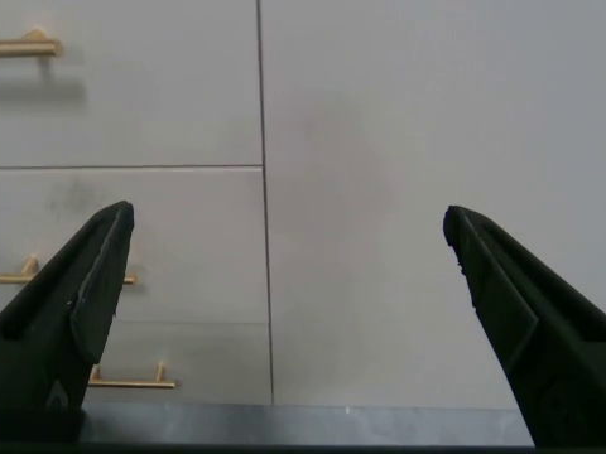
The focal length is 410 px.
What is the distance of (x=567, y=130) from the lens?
1.147ft

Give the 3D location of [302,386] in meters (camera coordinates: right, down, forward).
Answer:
(-0.001, 0.247, 0.641)

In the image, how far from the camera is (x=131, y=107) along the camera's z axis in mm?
308

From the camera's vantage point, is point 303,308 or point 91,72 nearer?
point 91,72

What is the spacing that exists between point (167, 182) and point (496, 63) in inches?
10.71

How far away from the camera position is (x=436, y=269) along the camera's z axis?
0.46 m

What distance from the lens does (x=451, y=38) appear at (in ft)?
0.96

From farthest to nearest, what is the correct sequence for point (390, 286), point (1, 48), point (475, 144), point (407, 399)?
point (407, 399) > point (390, 286) > point (475, 144) > point (1, 48)

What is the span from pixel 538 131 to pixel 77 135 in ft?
1.22

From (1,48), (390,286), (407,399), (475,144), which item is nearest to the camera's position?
(1,48)

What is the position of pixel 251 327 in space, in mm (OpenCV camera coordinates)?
(-65, 127, 519)

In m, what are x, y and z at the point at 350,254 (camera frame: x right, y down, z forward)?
(0.048, 0.028, 0.436)

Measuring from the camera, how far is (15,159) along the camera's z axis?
1.084 feet

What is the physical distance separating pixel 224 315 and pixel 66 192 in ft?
0.76

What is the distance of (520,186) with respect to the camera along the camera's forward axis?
386 mm

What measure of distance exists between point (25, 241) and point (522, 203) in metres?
0.48

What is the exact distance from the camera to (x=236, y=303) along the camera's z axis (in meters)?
0.48

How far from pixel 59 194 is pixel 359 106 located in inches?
10.74

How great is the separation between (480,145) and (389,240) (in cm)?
12.2

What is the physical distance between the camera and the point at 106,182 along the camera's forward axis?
1.153 ft

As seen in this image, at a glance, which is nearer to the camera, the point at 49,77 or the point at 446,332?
the point at 49,77

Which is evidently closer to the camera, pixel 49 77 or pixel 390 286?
pixel 49 77

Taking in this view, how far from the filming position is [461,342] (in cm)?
56.6
